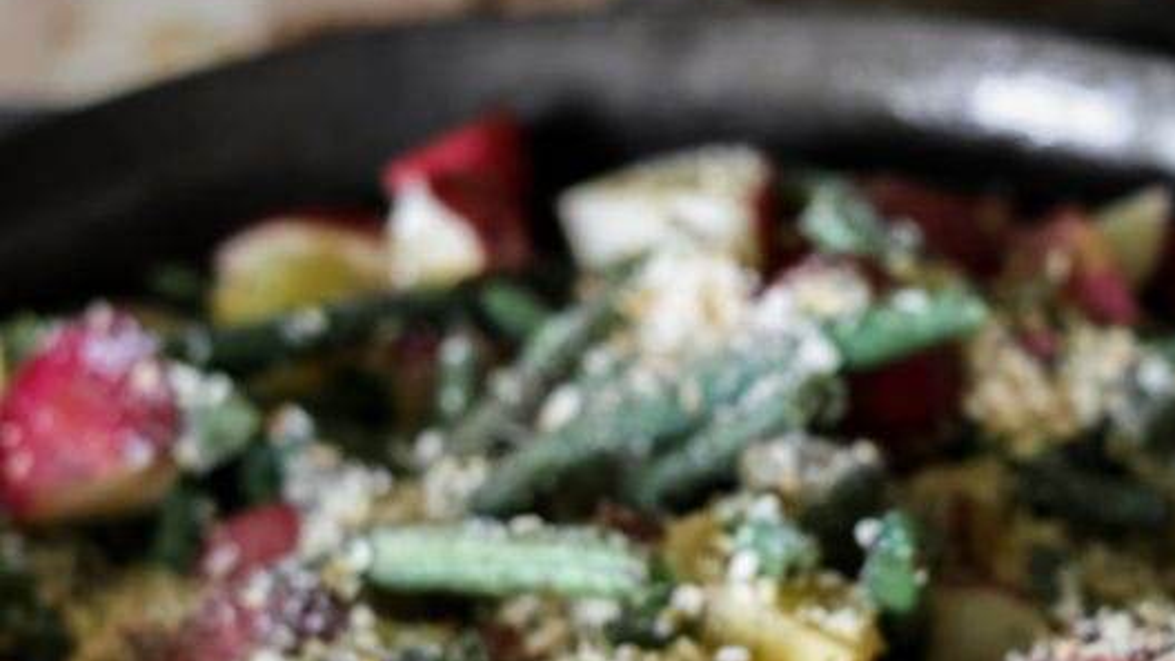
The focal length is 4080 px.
the chopped green bean at (508,559) estimated length:
0.049 m
